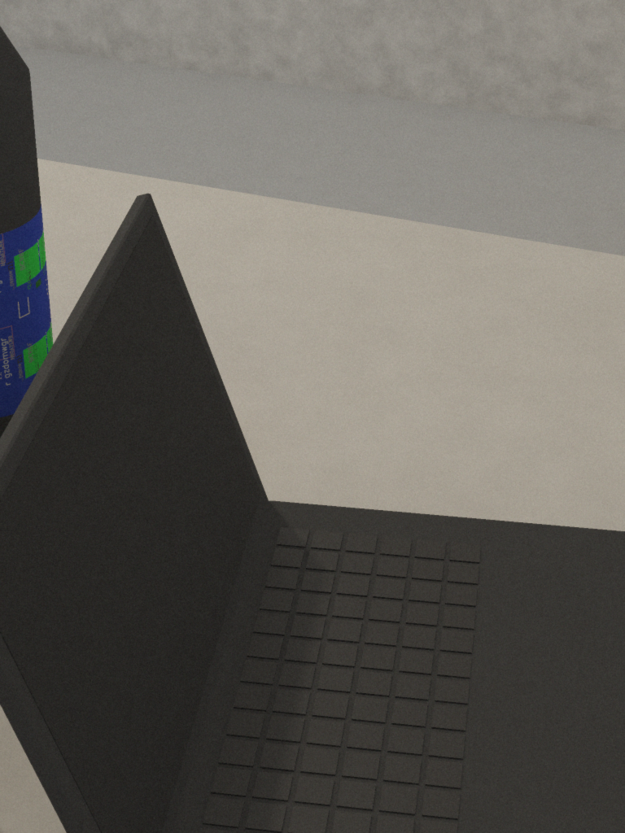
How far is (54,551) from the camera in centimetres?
64.6

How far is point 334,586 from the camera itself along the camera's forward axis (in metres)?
0.856

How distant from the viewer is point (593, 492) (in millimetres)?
955

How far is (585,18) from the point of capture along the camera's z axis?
3.883 metres

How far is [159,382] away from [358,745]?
20.0 cm

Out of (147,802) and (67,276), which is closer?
(147,802)

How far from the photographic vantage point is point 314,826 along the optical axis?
709mm

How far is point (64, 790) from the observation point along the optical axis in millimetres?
617

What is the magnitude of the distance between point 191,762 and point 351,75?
358.5cm

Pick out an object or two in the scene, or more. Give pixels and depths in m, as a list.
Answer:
- laptop [277, 615]: 0.833 m

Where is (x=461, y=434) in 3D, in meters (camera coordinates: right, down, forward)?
(0.093, 0.011, 1.008)

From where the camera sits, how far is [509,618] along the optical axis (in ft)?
2.738

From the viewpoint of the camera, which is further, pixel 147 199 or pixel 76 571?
pixel 147 199

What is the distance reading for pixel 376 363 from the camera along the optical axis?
3.553 ft

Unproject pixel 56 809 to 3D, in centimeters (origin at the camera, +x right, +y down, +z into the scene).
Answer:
(-9.9, 15.1, 62.3)

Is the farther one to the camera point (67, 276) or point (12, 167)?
point (67, 276)

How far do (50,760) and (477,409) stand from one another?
48.9 cm

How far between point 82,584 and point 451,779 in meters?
0.197
